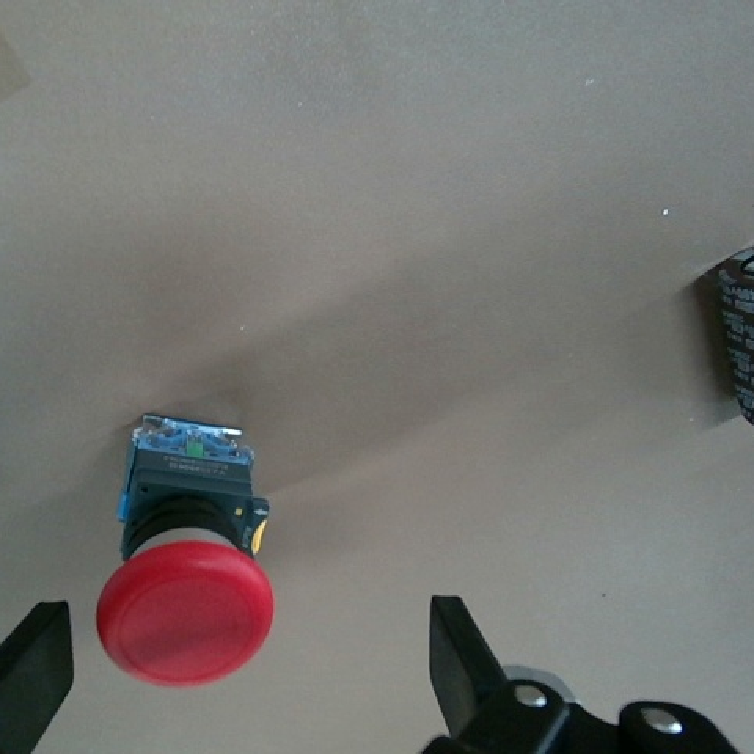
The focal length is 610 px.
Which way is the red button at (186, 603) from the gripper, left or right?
Left.
